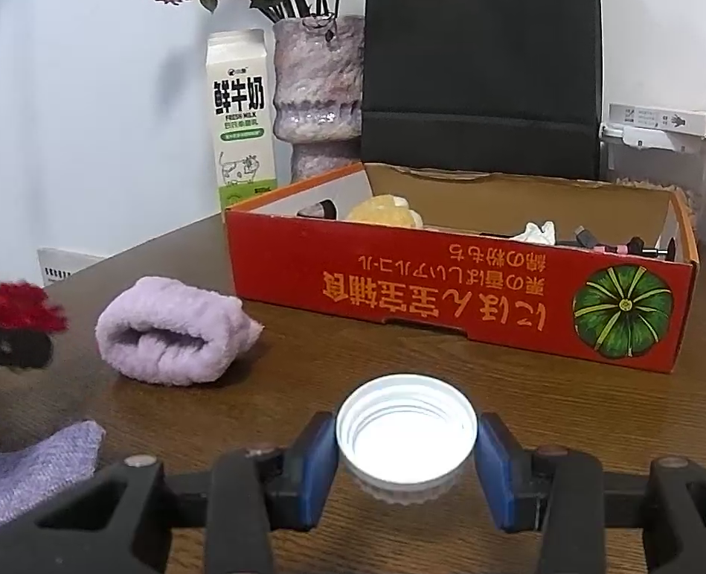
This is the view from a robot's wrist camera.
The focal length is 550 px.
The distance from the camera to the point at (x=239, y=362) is 340 mm.
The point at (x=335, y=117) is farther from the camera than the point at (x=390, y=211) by 170 mm.
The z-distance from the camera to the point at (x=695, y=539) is 57 mm.
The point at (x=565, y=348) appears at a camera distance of 317 mm.
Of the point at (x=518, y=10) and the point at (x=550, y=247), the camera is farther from the point at (x=518, y=10).
